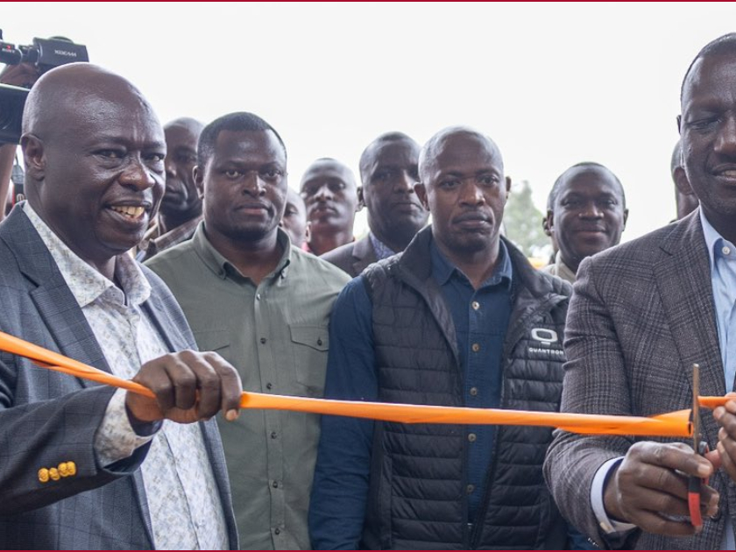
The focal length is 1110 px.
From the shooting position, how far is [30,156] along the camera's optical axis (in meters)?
3.63

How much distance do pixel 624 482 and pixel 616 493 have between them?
0.08 metres

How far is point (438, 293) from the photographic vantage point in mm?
4920

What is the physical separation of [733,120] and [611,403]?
3.06ft

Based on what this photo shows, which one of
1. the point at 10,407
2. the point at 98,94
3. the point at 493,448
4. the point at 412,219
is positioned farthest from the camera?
the point at 412,219

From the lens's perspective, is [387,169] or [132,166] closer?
[132,166]

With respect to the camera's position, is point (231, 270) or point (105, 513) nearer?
point (105, 513)

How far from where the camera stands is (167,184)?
21.1 ft

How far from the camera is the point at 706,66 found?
133 inches

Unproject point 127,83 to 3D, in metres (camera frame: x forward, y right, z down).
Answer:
(3.66, -0.78, -0.63)

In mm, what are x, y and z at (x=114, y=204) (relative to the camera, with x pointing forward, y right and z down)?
(3552, -801, -226)

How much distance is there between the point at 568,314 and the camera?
3.54 meters

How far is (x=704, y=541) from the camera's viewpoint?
3.11 meters

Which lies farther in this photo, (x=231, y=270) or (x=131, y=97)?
(x=231, y=270)

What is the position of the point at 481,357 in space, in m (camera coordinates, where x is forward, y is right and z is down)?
(4.76, 0.49, 0.35)

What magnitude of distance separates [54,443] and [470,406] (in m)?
2.30

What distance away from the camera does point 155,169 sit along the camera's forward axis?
3.74m

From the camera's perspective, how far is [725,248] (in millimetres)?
3374

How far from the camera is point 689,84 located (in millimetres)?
3430

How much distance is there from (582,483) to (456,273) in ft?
6.75

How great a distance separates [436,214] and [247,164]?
3.08ft

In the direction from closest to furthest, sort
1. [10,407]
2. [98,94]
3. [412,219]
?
[10,407] → [98,94] → [412,219]

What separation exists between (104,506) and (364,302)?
1965mm
